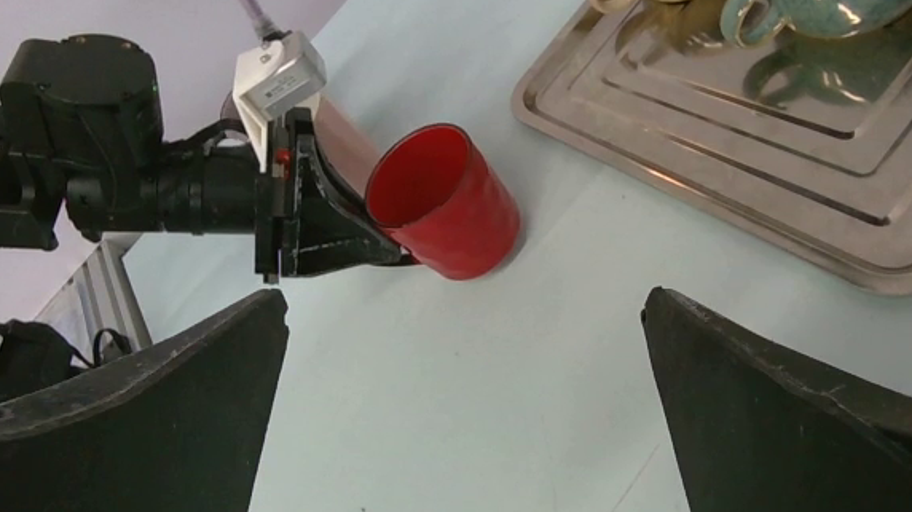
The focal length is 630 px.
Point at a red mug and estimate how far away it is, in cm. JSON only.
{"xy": [436, 173], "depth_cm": 47.7}
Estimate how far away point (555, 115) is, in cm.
51.8
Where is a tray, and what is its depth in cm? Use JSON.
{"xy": [825, 147], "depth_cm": 38.3}
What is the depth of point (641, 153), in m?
0.45
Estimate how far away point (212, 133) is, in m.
0.40
